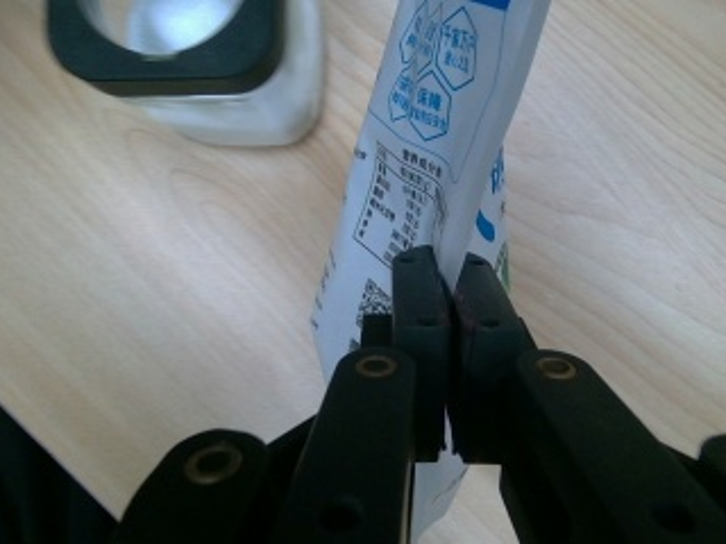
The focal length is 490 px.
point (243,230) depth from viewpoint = 24 centimeters
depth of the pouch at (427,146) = 11 centimeters
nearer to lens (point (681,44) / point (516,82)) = Point (516,82)
